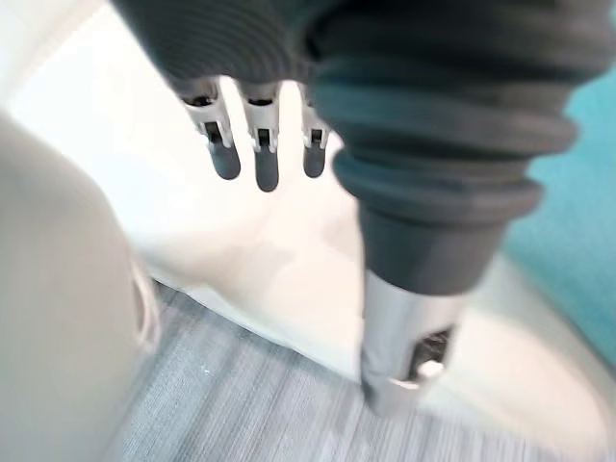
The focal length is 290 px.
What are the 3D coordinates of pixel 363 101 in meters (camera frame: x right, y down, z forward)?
(0.009, -0.025, 0.053)

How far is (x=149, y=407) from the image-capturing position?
20.04 inches

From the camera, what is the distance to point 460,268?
0.063 m

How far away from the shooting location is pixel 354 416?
69.6 cm

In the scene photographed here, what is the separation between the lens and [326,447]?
646 millimetres

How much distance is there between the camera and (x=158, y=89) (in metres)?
0.232

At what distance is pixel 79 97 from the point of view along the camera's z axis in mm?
220

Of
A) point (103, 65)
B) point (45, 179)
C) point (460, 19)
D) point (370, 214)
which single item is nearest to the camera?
point (460, 19)

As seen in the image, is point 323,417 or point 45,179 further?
point 323,417

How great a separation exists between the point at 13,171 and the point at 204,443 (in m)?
0.561

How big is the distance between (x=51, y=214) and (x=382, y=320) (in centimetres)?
20.3

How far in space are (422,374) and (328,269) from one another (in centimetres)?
20.4

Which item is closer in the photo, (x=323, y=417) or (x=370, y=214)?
(x=370, y=214)

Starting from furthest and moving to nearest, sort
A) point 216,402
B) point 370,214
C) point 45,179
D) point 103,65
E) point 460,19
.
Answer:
point 216,402, point 103,65, point 45,179, point 370,214, point 460,19

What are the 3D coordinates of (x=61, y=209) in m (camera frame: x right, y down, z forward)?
(-0.154, -0.018, 0.177)

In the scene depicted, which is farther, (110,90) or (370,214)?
(110,90)

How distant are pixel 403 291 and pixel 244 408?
631 mm

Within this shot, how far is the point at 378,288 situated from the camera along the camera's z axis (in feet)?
0.234

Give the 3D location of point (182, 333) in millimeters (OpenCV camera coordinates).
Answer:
(-255, 180, 556)

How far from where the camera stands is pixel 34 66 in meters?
0.210

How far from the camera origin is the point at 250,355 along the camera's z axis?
60.8cm

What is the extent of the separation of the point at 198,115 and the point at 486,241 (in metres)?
0.120

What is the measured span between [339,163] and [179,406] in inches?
24.38
